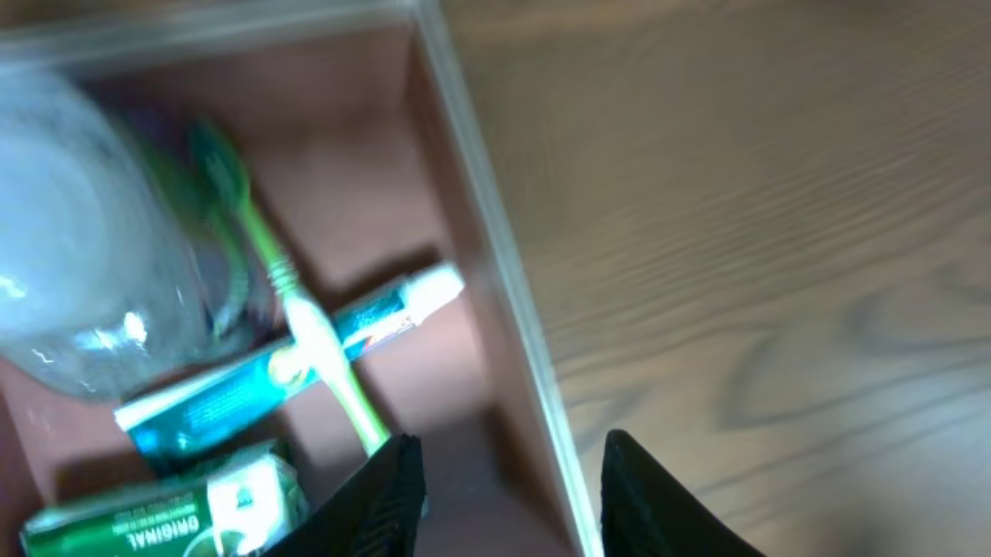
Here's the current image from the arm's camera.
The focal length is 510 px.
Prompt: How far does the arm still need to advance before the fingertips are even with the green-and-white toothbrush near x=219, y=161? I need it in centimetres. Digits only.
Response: 10.7

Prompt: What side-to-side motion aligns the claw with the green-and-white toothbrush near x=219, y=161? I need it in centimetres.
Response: left by 9.9

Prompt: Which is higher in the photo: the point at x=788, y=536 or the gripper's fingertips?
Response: the gripper's fingertips

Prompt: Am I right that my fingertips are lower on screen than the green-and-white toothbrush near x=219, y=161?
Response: yes

